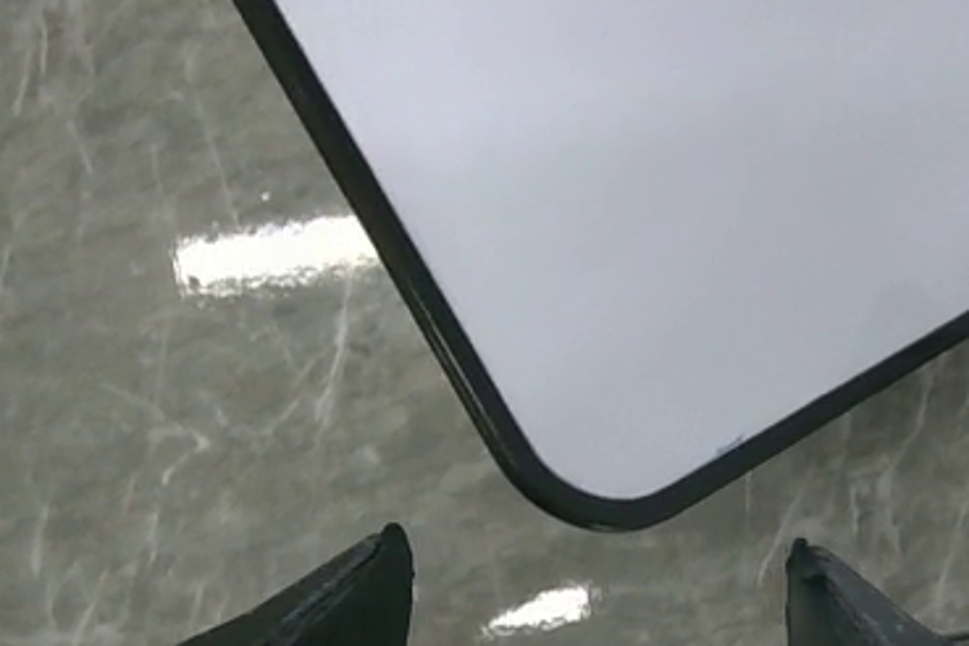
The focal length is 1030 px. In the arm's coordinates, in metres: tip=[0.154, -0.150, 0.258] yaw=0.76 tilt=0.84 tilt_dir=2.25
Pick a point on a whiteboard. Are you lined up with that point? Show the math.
Whiteboard: at (702, 108)
Where the gripper would land if lowered straight down: (587, 528)
Offset right in the picture ≈ 0.026 m
Offset up in the picture ≈ 0.088 m
Picture right, in the arm's axes = (cos(yaw), sin(yaw)) = (cos(0.76), sin(0.76)) = (0.725, 0.689)
Picture up, in the arm's axes = (-sin(yaw), cos(yaw)) = (-0.689, 0.725)
Move = offset right × picture right + offset up × picture up = 0.026 × (0.725, 0.689) + 0.088 × (-0.689, 0.725) = (-0.042, 0.082) m
Target = tip + move = (0.154, -0.150) + (-0.042, 0.082) = (0.112, -0.068) m
Distance to move = √((-0.042)² + 0.082²) = 0.092 m
Lined up (within 0.02 m)? 0.092 ≥ 0.02, so no
